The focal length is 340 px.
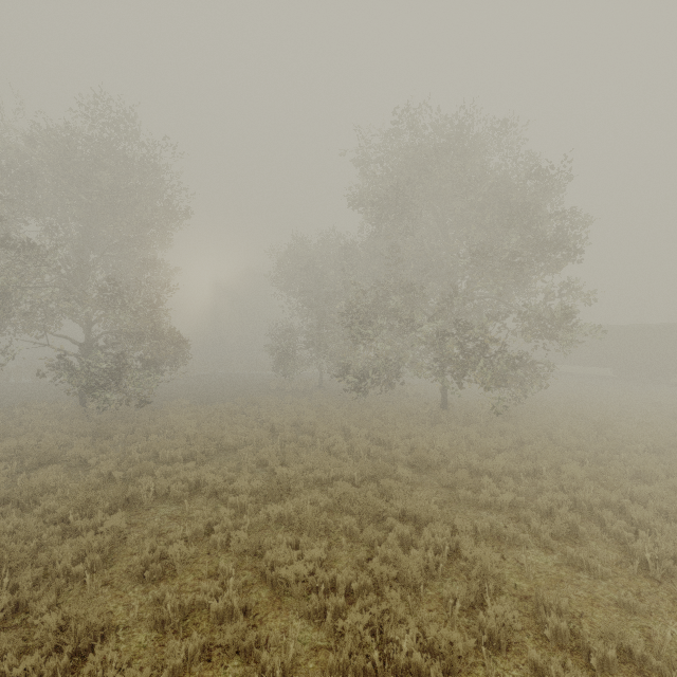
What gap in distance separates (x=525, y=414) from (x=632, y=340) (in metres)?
18.1

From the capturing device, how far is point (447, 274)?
1814 centimetres

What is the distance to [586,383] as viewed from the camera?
97.0ft

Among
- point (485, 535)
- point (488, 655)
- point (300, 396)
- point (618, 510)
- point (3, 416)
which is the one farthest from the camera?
point (300, 396)

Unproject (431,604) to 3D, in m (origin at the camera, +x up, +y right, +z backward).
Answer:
(-4.49, 1.56, -5.71)

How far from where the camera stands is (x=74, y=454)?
1203 centimetres

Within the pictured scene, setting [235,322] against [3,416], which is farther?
[235,322]

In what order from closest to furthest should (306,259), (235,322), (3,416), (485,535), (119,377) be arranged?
(485,535) → (119,377) → (3,416) → (306,259) → (235,322)

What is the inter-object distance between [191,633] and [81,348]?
63.9 feet

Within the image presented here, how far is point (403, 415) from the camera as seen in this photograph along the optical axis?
17.7 meters

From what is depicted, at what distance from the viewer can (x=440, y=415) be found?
57.9ft

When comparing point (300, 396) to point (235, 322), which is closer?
point (300, 396)

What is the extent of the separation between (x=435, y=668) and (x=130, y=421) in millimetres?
18008

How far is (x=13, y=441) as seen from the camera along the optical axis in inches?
497

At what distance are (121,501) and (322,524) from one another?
211 inches

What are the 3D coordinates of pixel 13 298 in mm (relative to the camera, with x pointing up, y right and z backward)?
(1830, -15007, -15617)

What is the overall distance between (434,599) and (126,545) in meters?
6.43

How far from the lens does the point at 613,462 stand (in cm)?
1138

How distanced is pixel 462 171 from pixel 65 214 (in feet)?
68.4

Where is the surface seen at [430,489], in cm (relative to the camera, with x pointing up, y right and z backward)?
(-414, 251, -930)

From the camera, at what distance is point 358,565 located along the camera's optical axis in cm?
662

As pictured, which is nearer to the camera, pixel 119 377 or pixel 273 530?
pixel 273 530
